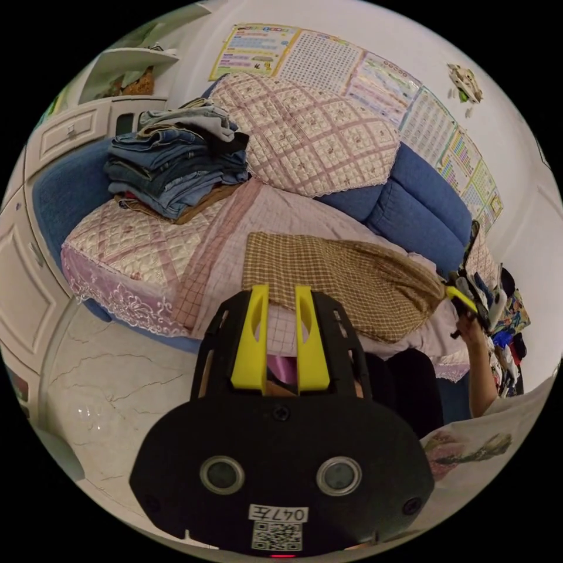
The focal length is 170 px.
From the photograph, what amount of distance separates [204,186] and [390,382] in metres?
1.055

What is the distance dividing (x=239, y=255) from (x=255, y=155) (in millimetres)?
795

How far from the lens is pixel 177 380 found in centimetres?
88.4

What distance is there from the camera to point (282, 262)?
0.565 meters

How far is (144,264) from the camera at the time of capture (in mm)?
402

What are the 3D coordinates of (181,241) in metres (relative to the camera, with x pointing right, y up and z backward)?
(-0.355, 0.158, -0.497)

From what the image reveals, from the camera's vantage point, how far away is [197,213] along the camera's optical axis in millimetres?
627

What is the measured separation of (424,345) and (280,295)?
0.707 m

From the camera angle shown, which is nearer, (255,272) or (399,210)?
(255,272)

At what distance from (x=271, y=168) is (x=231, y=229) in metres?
0.627

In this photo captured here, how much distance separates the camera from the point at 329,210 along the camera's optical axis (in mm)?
1037

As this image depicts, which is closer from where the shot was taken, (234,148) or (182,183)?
(182,183)

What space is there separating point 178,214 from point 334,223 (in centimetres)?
83.4

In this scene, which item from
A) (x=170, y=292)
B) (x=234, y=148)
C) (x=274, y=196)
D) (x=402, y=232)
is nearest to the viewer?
(x=170, y=292)

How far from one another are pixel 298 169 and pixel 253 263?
793 mm

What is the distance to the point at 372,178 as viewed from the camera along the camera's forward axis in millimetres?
912

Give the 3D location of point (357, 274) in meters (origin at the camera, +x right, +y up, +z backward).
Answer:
(0.304, 0.054, -0.649)

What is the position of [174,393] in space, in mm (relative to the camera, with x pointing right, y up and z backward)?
(-732, -709, -818)

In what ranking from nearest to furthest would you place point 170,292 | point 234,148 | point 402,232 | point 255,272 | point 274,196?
point 170,292 < point 255,272 < point 234,148 < point 274,196 < point 402,232

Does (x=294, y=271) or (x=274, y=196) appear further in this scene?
(x=274, y=196)

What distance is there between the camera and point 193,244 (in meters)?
0.506

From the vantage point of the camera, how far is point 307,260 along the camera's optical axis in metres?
0.605

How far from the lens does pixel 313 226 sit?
0.828m
